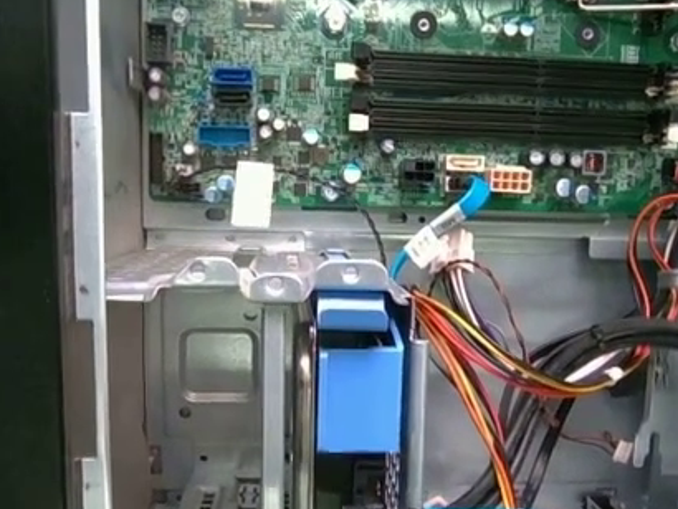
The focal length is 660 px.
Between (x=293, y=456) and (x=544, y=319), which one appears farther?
(x=544, y=319)

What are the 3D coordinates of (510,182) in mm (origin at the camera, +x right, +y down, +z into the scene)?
(75, -31, 289)

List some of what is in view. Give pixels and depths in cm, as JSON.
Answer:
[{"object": "disk", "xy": [361, 392], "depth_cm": 15.9}]

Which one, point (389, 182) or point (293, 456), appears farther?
point (389, 182)

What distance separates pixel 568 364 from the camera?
0.880ft

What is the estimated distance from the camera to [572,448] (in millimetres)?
328

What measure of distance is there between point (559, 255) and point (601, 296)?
3.0cm

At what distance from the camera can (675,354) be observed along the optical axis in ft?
0.883

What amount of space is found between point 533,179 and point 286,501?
192 millimetres

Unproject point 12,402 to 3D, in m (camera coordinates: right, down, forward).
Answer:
(-0.069, 0.031, 0.137)

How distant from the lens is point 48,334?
13.7 cm

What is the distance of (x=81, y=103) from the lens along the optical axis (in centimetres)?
13.9

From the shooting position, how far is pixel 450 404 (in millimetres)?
322

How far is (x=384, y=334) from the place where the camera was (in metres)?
0.168

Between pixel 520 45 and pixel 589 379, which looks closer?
pixel 589 379

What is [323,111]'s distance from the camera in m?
0.289

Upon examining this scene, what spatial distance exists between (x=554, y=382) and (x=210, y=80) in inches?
7.41

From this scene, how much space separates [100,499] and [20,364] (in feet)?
0.121
